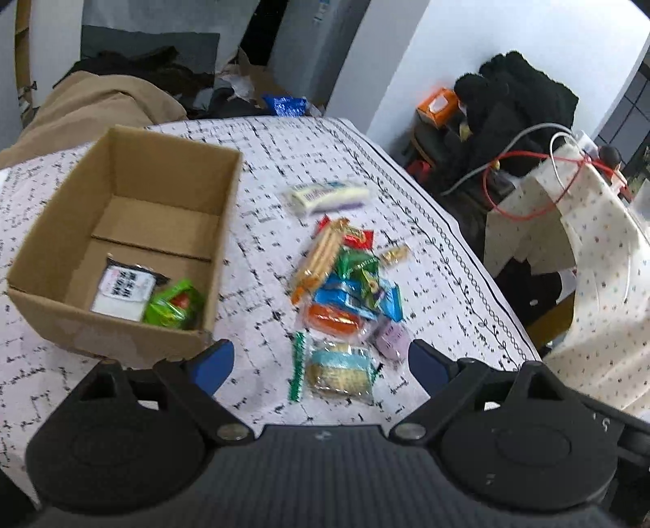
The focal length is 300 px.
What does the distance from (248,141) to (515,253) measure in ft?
2.45

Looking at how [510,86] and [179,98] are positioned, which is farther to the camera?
[179,98]

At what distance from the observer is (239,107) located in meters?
1.28

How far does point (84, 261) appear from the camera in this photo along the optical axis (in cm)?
23.7

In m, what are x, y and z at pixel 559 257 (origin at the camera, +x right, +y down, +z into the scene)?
(0.758, -0.038, 0.738)

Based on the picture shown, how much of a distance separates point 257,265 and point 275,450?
10.89 inches

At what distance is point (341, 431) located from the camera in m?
0.06

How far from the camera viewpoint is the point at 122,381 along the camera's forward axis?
0.234ft

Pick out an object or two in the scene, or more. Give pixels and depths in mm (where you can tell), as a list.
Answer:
- white-and-black packet (124,286): 223 mm
- clear-wrapped cracker pack (339,372)
- green packet (173,305): 228 mm
- tan coat (93,106): 479 mm
- open cardboard box (65,313): 137 mm

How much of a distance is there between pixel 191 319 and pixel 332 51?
4.477 ft

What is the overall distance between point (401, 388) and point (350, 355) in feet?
0.24

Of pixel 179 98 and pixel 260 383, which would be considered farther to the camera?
pixel 179 98

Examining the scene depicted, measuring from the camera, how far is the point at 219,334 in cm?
26.4

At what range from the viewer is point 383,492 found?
0.04 metres

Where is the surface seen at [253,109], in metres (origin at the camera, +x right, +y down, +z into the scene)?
(-0.326, -0.777, 1.288)

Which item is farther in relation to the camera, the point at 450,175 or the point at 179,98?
the point at 179,98

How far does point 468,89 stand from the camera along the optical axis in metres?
0.74

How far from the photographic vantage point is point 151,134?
249 mm
